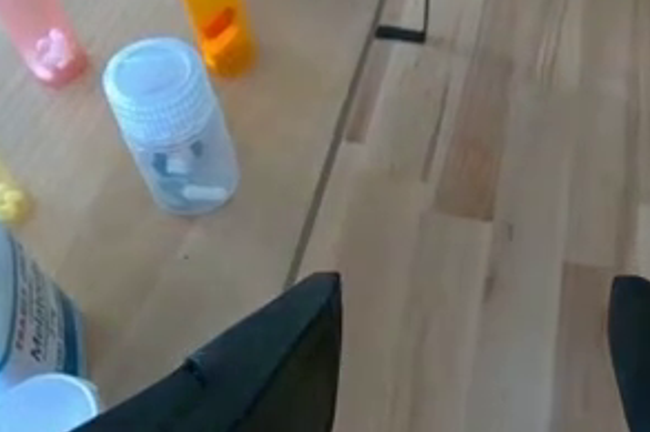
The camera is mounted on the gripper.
Would the gripper, opening to 1.4 cm, be wide enough for the white ribbed cap seen at [160, 94]? Answer yes or no. No.
Would moving the white ribbed cap seen at [160, 94] left or right bring it to the horizontal centre of the image? right
